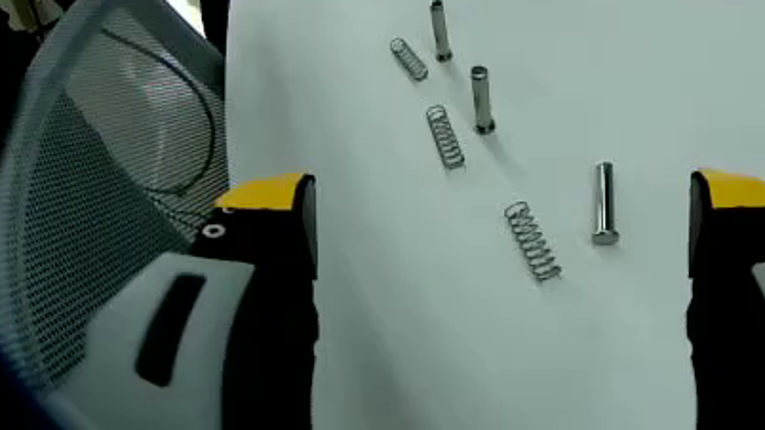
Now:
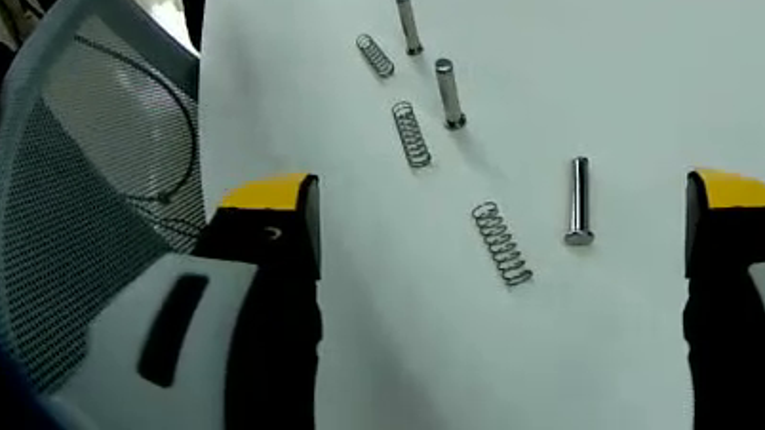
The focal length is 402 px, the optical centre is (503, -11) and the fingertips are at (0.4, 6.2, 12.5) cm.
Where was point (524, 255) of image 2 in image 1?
[553, 253]
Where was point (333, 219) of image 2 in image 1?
[362, 217]
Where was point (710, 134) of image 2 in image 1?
[723, 141]
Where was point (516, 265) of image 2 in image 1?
[546, 261]
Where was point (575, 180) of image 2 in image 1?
[601, 183]
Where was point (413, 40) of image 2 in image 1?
[444, 47]
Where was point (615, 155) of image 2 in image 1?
[637, 159]
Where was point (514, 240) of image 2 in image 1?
[544, 238]
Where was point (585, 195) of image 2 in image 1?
[610, 197]
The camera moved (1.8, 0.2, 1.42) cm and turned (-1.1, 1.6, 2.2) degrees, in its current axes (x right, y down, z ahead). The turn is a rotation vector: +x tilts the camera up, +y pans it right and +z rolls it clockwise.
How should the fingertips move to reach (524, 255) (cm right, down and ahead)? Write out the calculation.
In image 1: (553, 253)
Lens distortion: too large to triangulate
Depth ≈ 19.0 cm
Right of the camera ≈ 1.1 cm
Down from the camera ≈ 15.0 cm
From the fingertips = (right, down, depth) - fingertips = (1.1, 15.0, 19.0) - (0.4, 6.2, 12.5) = (0.7, 8.8, 6.5) cm
Between the fingers? no
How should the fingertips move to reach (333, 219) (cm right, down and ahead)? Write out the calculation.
In image 1: (362, 217)
Lens distortion: too large to triangulate
Depth ≈ 20.8 cm
Right of the camera ≈ -10.8 cm
Down from the camera ≈ 14.6 cm
From the fingertips = (right, down, depth) - fingertips = (-10.8, 14.6, 20.8) - (0.4, 6.2, 12.5) = (-11.2, 8.4, 8.3) cm
Between the fingers? no
